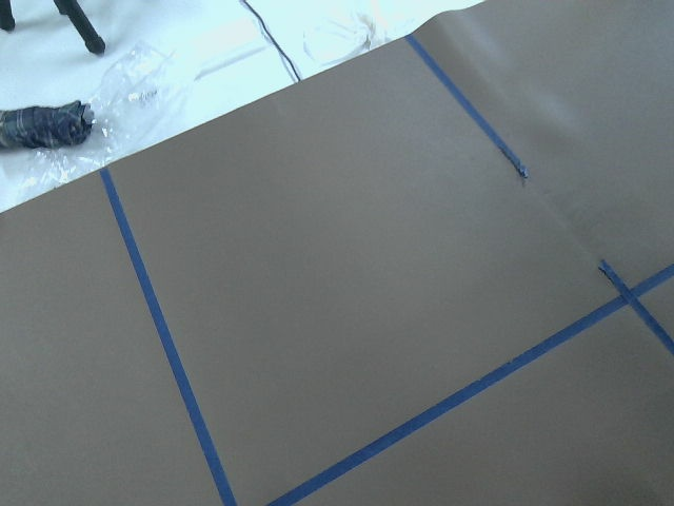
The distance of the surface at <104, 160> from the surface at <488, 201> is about 508 mm.
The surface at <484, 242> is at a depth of 489 mm.
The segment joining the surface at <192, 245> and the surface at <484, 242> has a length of 297 mm.
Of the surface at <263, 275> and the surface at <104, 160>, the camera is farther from the surface at <104, 160>.
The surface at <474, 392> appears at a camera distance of 428 mm.
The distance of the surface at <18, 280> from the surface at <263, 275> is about 252 mm.
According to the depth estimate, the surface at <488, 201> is 509 mm from the camera.
